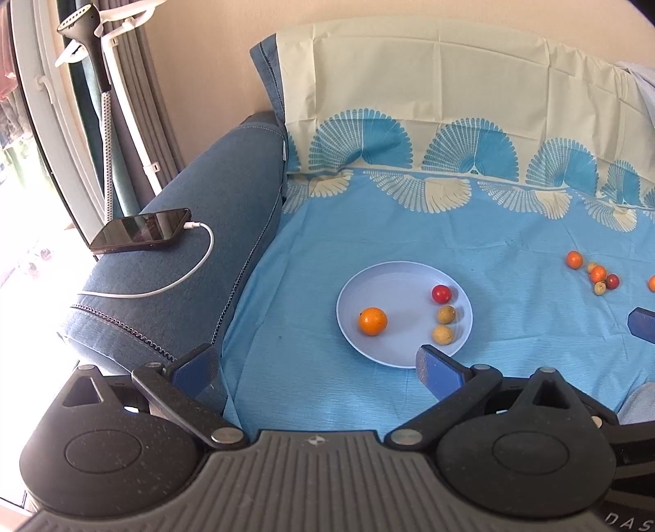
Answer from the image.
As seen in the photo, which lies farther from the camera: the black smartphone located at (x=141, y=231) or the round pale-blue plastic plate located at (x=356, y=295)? The round pale-blue plastic plate.
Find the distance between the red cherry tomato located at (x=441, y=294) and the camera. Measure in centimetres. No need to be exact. About 41 cm.
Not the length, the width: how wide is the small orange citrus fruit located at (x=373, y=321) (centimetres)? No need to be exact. About 4 cm.
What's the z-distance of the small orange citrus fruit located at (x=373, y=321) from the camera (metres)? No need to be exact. About 0.39 m.
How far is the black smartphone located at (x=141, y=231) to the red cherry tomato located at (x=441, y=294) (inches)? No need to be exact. About 17 in.
